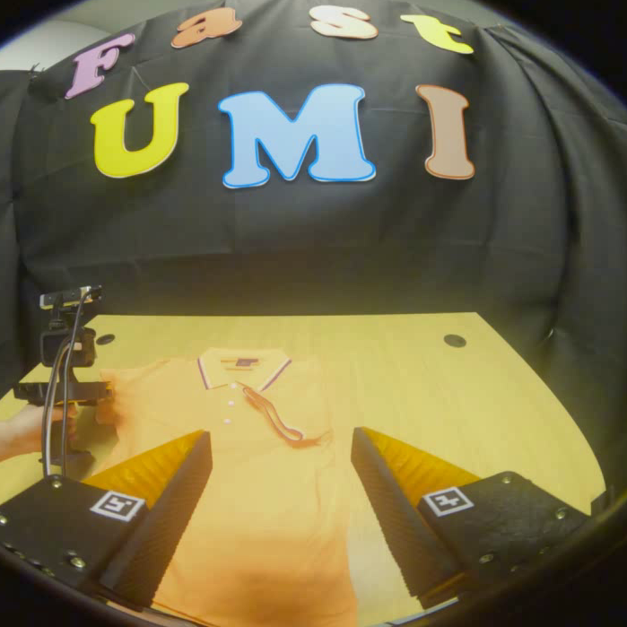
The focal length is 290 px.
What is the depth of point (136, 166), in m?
0.603
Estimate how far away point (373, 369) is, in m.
0.495
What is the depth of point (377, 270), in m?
0.686
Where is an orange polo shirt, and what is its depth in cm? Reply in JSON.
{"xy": [291, 446], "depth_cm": 34.5}
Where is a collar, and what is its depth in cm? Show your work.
Position in the image: (252, 368)
Edges: (198, 368), (283, 370)
Size in the image = sqrt((283 - 198)^2 + (370 - 368)^2) = 85 px
Physical size: about 15.5 cm
Distance from the camera = focal length * physical size / size in the image = 290 * 15.5 / 85 = 52.9 cm
